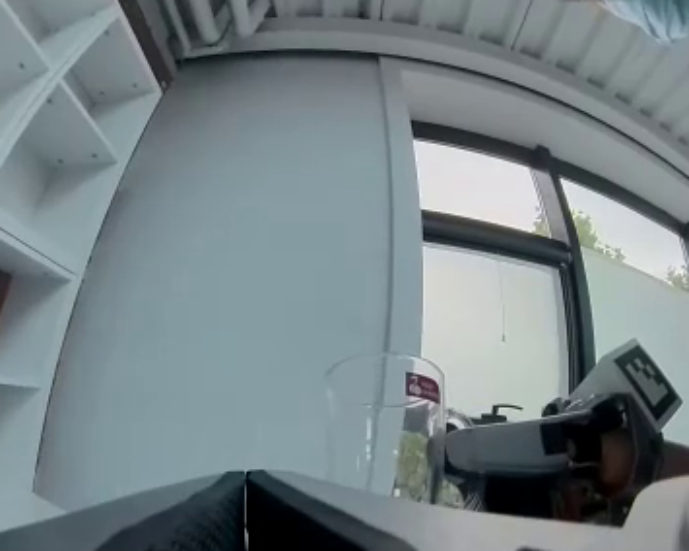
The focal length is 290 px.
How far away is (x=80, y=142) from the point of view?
0.516m

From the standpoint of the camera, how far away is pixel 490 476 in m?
0.165

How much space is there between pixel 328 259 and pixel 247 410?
51.6 centimetres

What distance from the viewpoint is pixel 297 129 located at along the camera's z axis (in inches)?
46.62

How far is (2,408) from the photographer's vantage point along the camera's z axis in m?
0.301

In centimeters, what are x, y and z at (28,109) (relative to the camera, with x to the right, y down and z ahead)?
(-51.9, -34.6, 30.6)

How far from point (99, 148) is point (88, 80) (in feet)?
1.156

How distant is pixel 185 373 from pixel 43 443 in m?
0.604

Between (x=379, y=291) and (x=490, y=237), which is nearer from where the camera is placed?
(x=379, y=291)

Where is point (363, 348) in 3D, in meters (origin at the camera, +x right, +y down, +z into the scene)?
(0.060, 0.202, 0.834)

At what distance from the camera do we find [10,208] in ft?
1.404

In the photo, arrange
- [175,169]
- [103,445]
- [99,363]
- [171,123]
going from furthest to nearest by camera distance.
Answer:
[171,123], [175,169], [99,363], [103,445]

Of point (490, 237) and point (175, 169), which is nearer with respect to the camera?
point (175, 169)

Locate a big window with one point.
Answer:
(492, 321)

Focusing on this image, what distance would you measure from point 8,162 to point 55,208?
0.178 meters

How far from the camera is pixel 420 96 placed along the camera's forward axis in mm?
1575

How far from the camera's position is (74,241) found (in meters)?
0.495

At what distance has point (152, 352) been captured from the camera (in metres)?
0.717
